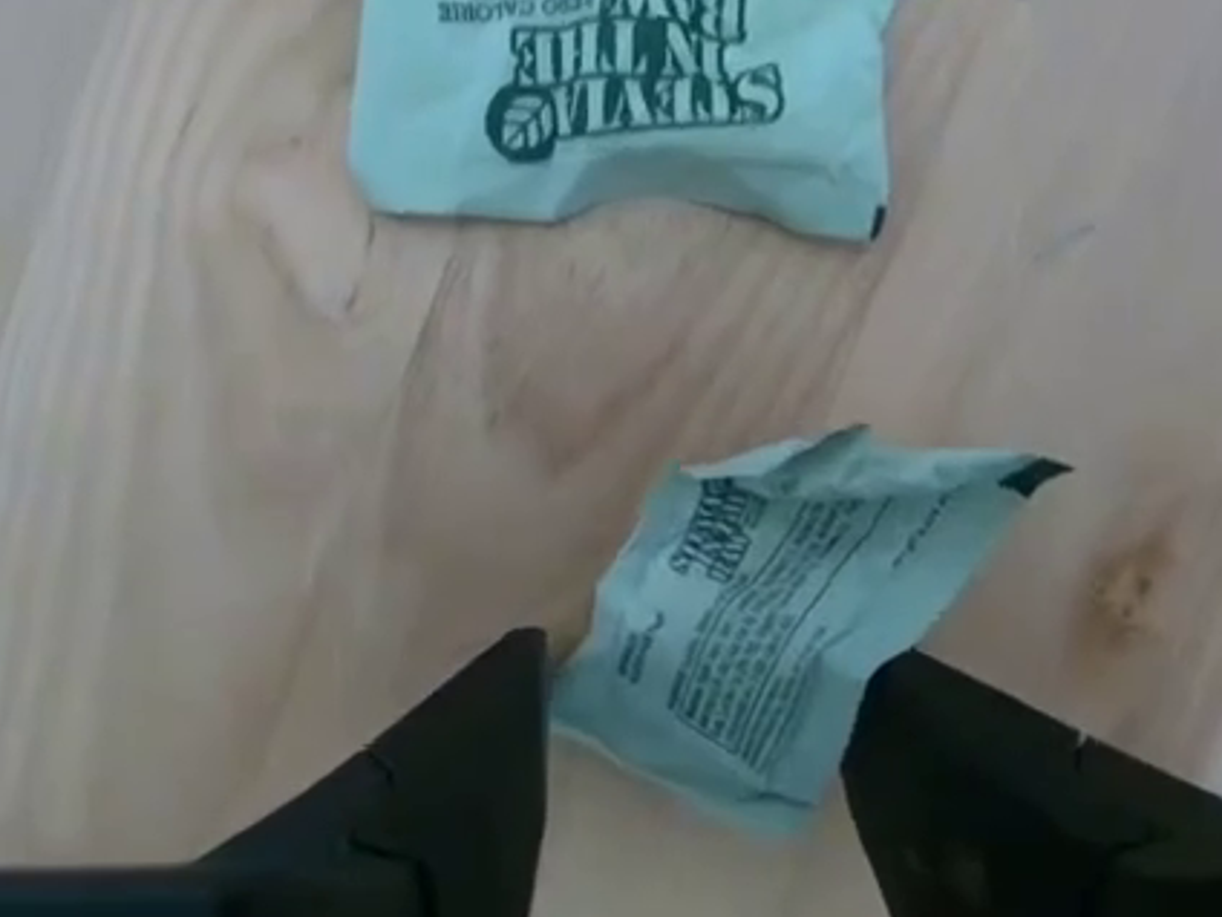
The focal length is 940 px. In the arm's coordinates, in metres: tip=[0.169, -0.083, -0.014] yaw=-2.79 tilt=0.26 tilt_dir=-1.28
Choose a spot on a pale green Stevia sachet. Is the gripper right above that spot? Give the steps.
Pale green Stevia sachet: at (577, 87)
Where the gripper would land: (681, 653)
Gap right in the picture ≈ -0.011 m
Gap up in the picture ≈ 0.065 m
Picture right, in the arm's axes = (cos(yaw), sin(yaw)) = (cos(-2.79), sin(-2.79)) = (-0.939, -0.344)
Picture up, in the arm's axes = (-sin(yaw), cos(yaw)) = (0.344, -0.939)
Move = gap right × picture right + gap up × picture up = -0.011 × (-0.939, -0.344) + 0.065 × (0.344, -0.939) = (0.033, -0.057) m
Goal = tip + move = (0.169, -0.083) + (0.033, -0.057) = (0.202, -0.140) m
Distance to move = √(0.033² + (-0.057)²) = 0.066 m
Lined up (within 0.02 m)? 0.066 ≥ 0.02, so no
